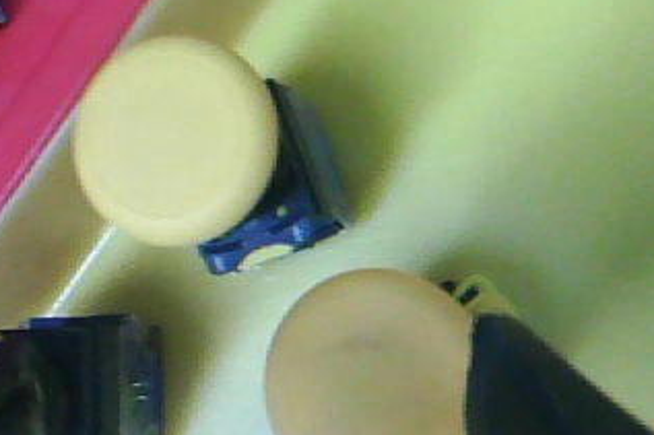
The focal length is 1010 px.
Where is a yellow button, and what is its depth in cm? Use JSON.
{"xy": [174, 149], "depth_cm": 18.1}
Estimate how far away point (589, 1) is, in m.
0.238
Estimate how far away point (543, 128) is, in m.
0.236
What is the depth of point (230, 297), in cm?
25.2
